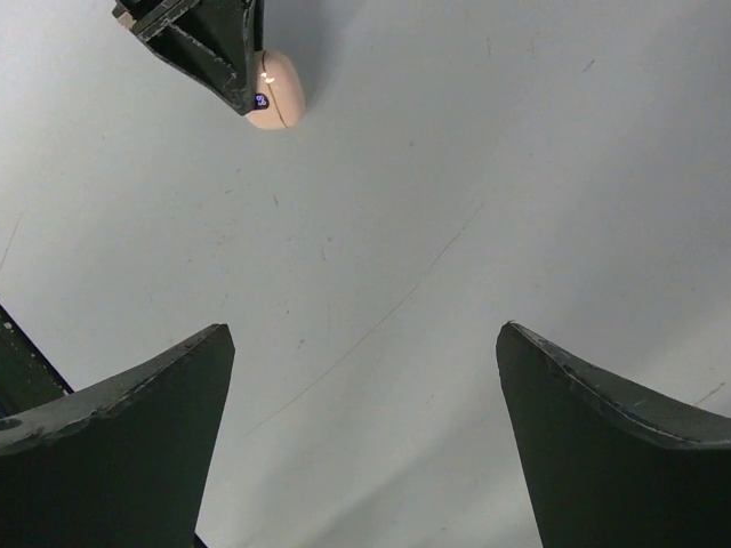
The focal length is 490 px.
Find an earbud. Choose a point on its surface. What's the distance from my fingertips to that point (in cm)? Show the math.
Where the fingertips would meet: at (364, 332), depth ~ 14.9 cm
Earbud: at (279, 96), depth ~ 32.6 cm
Forward = object depth - fingertip depth = 32.6 - 14.9 = 17.7 cm
Right of the fingertips ~ -5.7 cm
Down from the fingertips ~ -13.7 cm
Straight-line distance = sqrt(forward**2 + right**2 + down**2) = sqrt(17.7**2 + (-5.7)**2 + (-13.7)**2) = 23.1 cm
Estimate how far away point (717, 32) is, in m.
0.311
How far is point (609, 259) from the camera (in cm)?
33.7
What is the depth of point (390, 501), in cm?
38.4
